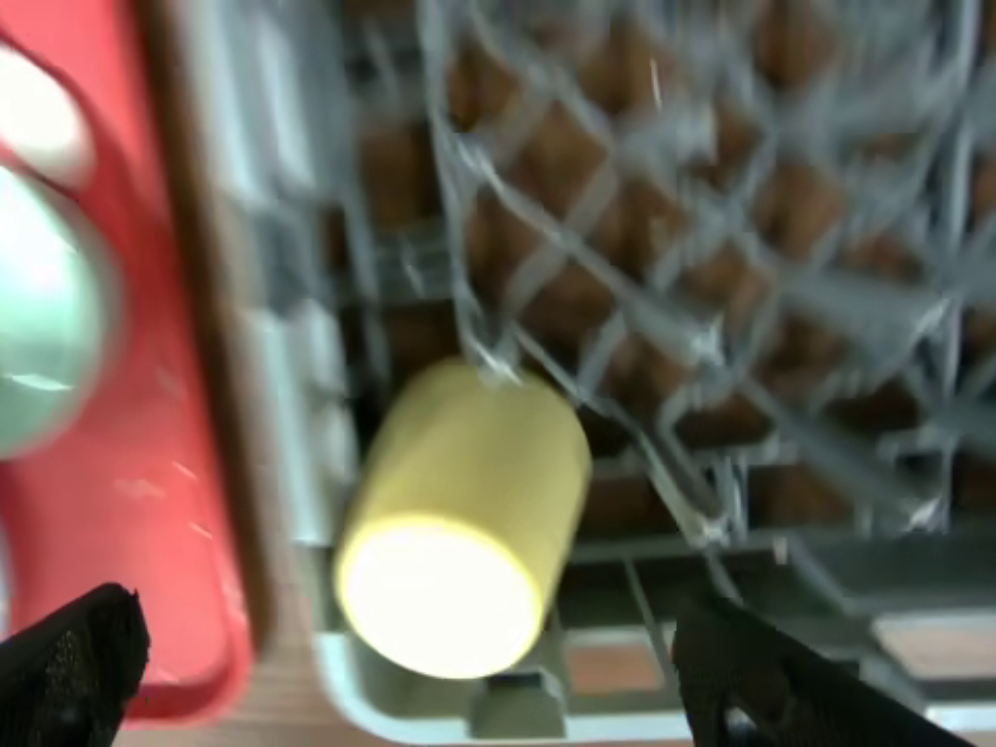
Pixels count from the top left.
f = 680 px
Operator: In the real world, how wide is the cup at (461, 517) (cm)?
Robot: 6.4 cm
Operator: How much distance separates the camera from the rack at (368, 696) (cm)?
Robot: 20.3 cm
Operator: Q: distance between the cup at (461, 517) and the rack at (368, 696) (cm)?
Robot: 7.0 cm
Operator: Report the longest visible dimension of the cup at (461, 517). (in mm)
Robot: 99 mm
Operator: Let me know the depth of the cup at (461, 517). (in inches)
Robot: 7.0 in
